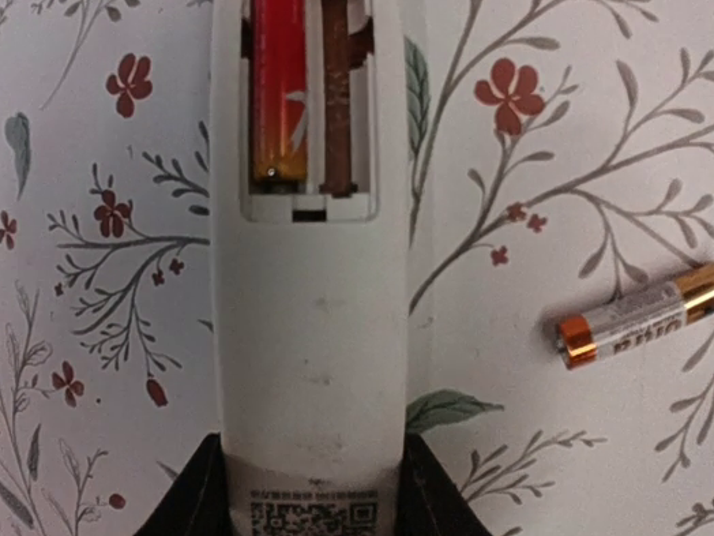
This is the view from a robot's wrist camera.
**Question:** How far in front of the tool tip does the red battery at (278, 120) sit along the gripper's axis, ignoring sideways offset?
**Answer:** 1.7 centimeters.

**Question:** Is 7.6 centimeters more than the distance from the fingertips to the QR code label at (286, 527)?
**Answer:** Yes.

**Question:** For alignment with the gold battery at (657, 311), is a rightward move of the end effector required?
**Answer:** Yes.

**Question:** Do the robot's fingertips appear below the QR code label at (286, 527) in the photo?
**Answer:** No.

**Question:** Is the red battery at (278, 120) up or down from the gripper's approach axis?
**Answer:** Up.

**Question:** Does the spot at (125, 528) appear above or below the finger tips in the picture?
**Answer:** Below.

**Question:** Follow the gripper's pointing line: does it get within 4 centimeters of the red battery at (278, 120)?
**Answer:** No.

